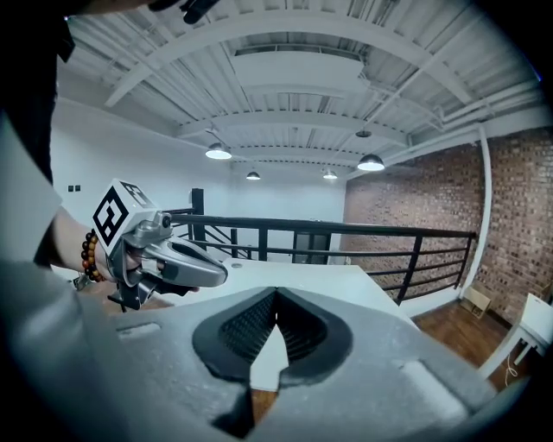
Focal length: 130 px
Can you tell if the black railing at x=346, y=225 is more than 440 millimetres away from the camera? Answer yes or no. Yes
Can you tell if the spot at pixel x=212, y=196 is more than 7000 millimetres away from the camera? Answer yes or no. No
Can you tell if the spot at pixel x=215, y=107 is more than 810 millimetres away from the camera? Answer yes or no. Yes
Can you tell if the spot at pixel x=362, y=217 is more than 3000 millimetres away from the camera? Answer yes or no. Yes
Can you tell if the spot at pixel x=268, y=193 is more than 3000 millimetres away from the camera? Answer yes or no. Yes
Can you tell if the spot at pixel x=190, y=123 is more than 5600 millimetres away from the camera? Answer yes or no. No
